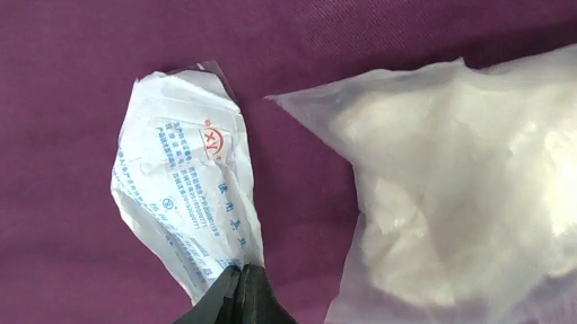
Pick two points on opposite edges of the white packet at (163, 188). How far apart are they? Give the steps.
Real size ~ 4.6 cm
Edges: (113, 196), (252, 176)
Size in pixels = sqrt((252 - 113)**2 + (196 - 176)**2) = 140 px
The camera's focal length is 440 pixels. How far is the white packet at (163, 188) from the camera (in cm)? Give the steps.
Depth = focal length * real size / size in pixels = 440 * 4.6 / 140 = 14.5 cm
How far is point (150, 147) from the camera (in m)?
0.135
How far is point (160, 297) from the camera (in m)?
0.209
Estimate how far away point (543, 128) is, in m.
0.091
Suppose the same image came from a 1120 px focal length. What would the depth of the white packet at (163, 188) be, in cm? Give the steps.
Depth = focal length * real size / size in pixels = 1120 * 4.6 / 140 = 36.8 cm
